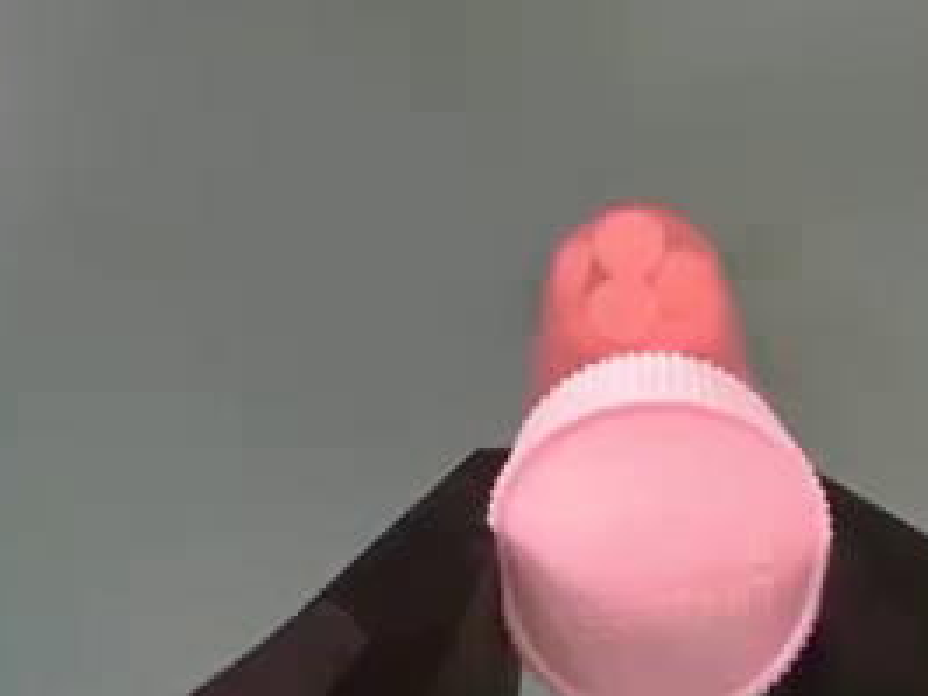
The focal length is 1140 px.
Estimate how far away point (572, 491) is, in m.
0.08
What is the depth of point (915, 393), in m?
0.16
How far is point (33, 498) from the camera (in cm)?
15.6
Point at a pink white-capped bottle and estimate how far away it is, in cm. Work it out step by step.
Pixel: (656, 498)
Opposite edges: (520, 434), (828, 512)
Size in the image = √((828 − 520)² + (512 − 434)²) = 318 px
Real size ≈ 2.2 cm
Distance = focal length × real size ÷ size in the image = 1140 × 2.2 ÷ 318 = 7.9 cm
